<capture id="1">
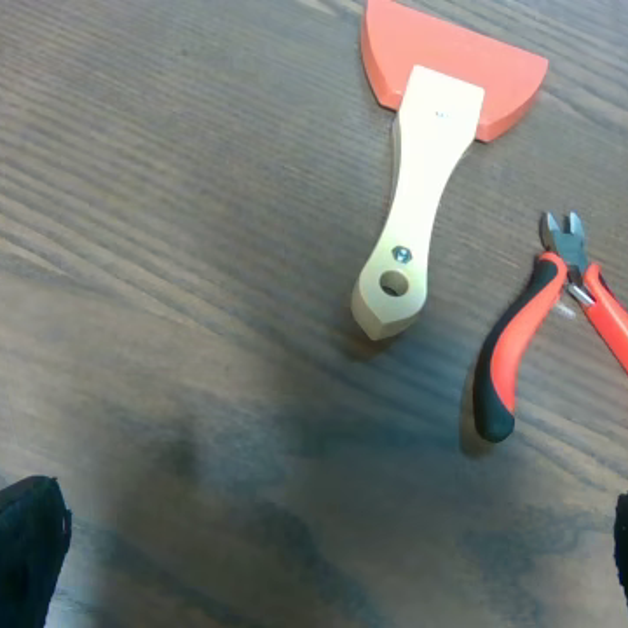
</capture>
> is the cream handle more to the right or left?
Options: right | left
right
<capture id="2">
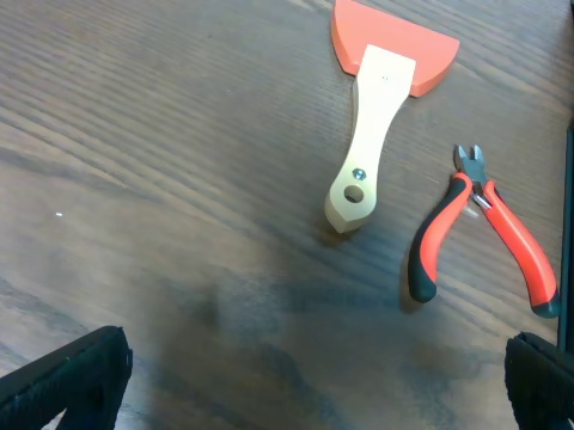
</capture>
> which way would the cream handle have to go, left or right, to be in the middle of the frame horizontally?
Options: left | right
left
